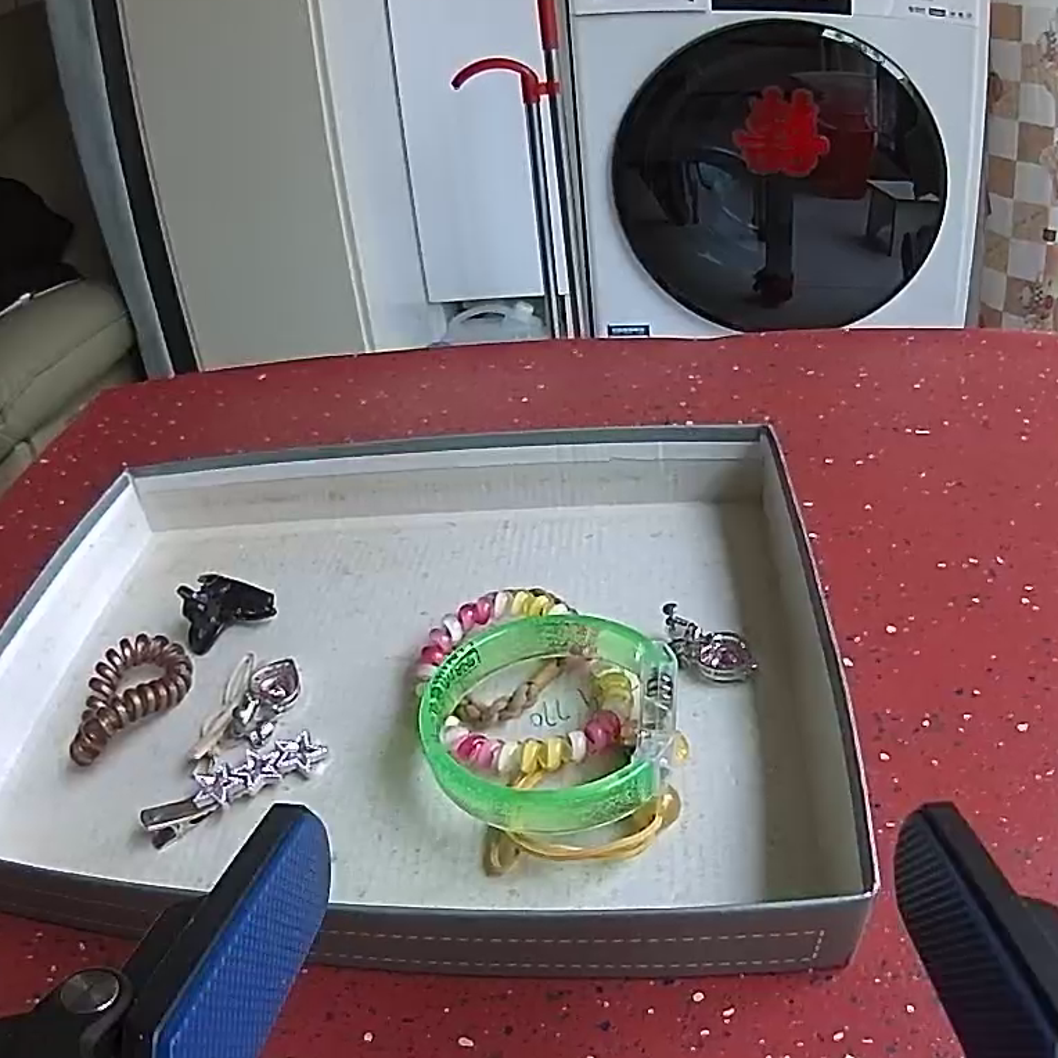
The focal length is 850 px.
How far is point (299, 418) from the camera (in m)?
0.450
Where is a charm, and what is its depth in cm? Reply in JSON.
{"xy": [719, 655], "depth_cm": 27.0}
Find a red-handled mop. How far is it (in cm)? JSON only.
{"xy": [535, 87], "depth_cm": 88.1}
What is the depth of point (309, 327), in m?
1.011
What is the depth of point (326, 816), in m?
0.235
